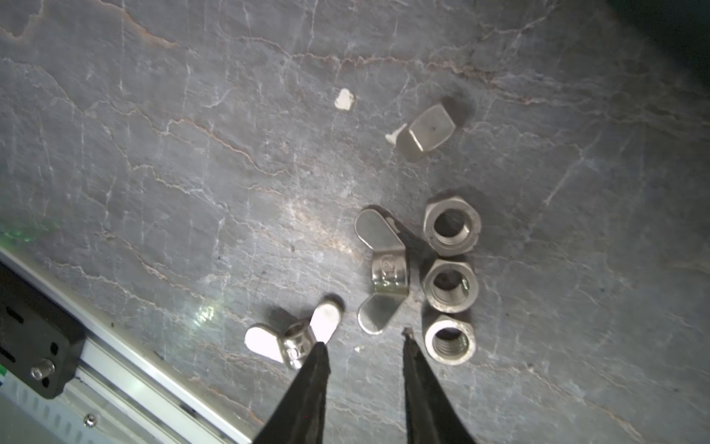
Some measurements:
**From which side of the photo should a sideways-moving cover start so that the wing nut near (292, 342) stays visible longer than the hex nut near (449, 340), left or right?**
right

**If the wrist camera were aimed at the hex nut near (449, 340), which way should it pan to aim at the wing nut near (292, 342), left or right?**
left

